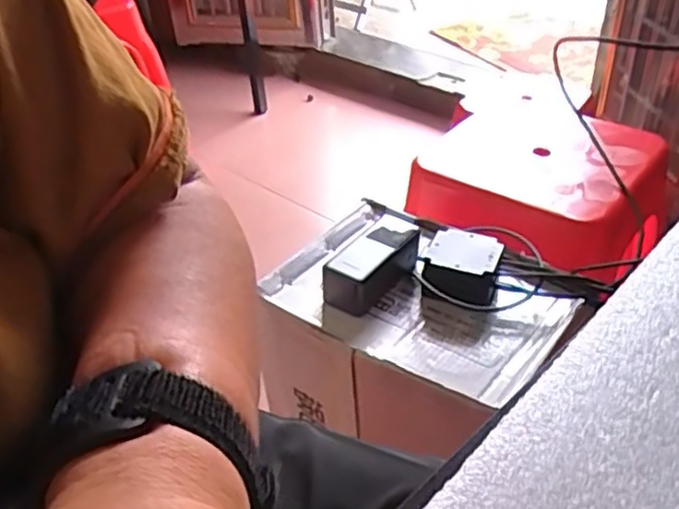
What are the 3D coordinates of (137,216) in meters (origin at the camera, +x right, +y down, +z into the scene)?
(-0.076, -0.014, 0.267)

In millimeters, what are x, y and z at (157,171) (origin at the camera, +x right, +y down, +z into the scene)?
(-68, -31, 266)

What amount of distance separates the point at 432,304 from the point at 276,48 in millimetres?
1652

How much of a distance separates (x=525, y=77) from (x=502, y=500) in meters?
1.71

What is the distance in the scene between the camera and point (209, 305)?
0.23 meters

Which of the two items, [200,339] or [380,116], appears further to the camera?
[380,116]

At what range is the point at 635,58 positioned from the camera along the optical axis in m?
1.53

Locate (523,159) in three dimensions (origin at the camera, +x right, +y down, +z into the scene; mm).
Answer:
(469, -241, 1751)

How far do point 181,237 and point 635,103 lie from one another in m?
1.36

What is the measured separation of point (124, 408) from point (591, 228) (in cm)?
75.5

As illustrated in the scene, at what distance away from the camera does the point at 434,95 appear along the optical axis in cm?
193.0

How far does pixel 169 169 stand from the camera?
0.883ft

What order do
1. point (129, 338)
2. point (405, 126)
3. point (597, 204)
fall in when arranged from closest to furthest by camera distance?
point (129, 338), point (597, 204), point (405, 126)

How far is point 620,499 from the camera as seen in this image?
217 mm

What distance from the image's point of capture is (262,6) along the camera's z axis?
7.158ft

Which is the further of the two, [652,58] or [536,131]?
[536,131]

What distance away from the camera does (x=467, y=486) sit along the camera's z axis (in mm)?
226

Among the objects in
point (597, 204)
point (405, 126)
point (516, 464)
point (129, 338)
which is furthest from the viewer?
point (405, 126)

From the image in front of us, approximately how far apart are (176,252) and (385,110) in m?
1.88

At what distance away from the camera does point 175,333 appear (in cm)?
21.4

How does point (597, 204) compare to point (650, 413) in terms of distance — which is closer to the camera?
point (650, 413)

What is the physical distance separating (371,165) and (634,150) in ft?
4.15

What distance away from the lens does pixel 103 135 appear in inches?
9.43
